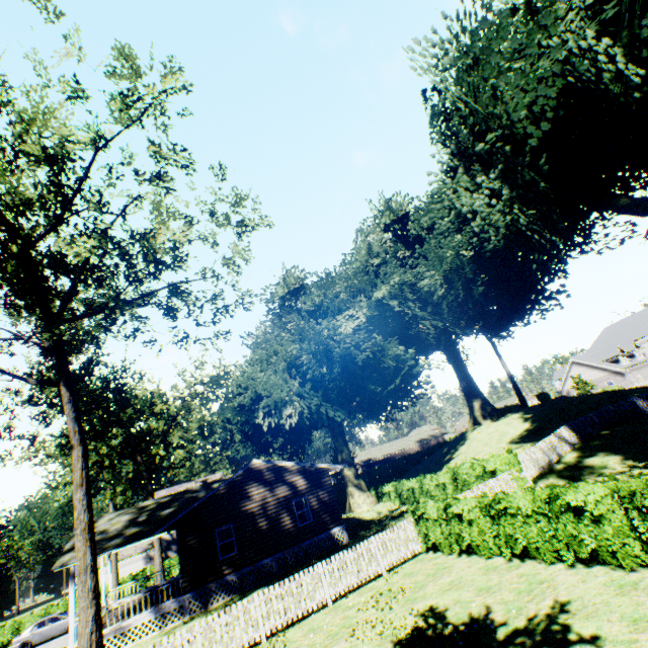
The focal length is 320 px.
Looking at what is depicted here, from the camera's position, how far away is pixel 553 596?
25.1ft

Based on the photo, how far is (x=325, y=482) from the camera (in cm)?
2312

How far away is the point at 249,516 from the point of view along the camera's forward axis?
2053 centimetres

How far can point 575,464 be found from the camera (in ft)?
60.0

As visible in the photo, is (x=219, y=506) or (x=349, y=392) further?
(x=349, y=392)

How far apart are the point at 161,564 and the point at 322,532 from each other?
22.3m

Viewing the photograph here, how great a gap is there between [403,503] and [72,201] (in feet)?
104

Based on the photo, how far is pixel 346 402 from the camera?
3234 centimetres

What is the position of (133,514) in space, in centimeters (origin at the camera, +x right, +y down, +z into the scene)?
(-1251, 1251, 2123)

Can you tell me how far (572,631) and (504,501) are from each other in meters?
4.06

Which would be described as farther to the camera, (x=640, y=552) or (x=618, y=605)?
(x=640, y=552)

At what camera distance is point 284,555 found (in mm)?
20203

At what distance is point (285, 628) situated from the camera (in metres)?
11.3

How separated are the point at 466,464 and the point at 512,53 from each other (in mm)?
20505

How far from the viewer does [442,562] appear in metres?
12.2

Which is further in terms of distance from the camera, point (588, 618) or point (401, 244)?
point (401, 244)

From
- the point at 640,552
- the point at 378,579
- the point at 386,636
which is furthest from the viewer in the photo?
the point at 378,579

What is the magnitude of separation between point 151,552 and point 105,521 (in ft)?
117

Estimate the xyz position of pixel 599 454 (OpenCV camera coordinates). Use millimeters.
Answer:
(15608, 7360, 18328)

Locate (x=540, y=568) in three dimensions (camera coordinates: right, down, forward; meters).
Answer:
(6.12, 6.93, 9.18)

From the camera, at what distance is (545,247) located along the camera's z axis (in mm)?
15703

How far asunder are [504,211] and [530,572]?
15.0 metres

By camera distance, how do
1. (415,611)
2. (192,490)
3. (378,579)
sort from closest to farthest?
(415,611) < (378,579) < (192,490)
